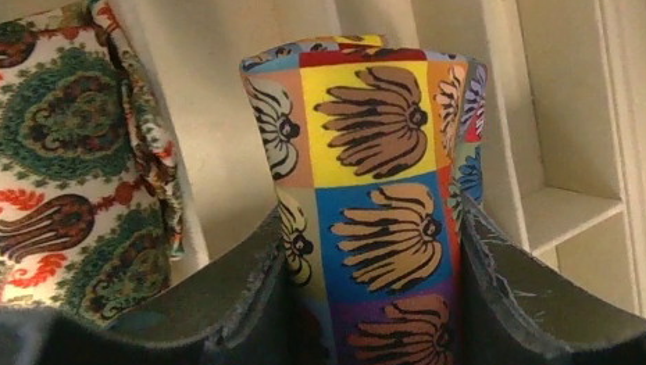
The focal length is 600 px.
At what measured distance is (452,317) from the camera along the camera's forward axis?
0.107 m

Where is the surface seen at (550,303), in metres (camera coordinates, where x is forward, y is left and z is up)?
(0.077, -0.030, -0.016)

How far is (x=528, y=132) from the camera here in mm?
270

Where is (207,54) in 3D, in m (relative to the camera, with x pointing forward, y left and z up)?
(0.209, 0.039, 0.044)

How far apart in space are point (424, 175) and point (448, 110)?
1.3 cm

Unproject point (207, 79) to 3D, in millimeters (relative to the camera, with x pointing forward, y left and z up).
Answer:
(211, 39, 36)

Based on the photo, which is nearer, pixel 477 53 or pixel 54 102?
pixel 54 102

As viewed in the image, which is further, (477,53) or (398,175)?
(477,53)

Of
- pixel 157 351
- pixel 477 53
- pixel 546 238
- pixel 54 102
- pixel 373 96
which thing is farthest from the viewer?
pixel 546 238

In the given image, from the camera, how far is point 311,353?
108 millimetres

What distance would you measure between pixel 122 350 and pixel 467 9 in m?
0.190

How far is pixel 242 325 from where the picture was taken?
0.245 feet

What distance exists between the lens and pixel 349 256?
10.3cm

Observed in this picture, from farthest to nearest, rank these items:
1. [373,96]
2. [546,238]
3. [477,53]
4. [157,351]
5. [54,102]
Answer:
[546,238] > [477,53] > [54,102] > [373,96] > [157,351]

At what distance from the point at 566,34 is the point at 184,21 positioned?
157mm

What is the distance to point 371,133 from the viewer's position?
10.0 centimetres

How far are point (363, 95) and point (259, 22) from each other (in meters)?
0.126

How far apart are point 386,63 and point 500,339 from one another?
0.047 meters

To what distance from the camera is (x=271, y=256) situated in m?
0.103

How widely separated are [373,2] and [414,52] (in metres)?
0.137

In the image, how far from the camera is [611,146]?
243 mm

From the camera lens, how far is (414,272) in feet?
0.339

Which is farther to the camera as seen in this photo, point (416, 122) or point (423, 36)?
point (423, 36)
